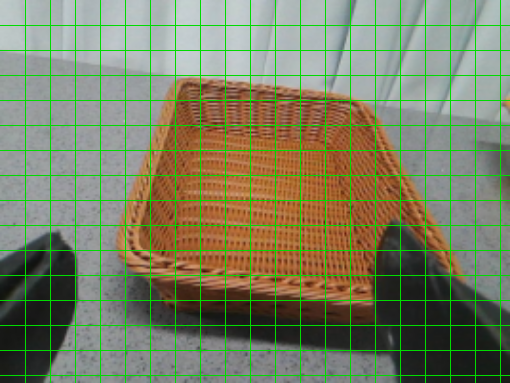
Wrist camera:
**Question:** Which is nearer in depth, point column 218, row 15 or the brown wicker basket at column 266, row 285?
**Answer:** brown wicker basket at column 266, row 285

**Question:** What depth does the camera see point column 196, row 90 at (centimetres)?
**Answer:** 56.0

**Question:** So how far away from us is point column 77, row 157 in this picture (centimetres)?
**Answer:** 50.1

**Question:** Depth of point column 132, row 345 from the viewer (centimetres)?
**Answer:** 32.2

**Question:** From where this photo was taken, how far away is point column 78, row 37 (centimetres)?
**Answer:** 69.9

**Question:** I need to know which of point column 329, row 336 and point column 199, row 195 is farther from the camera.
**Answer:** point column 199, row 195

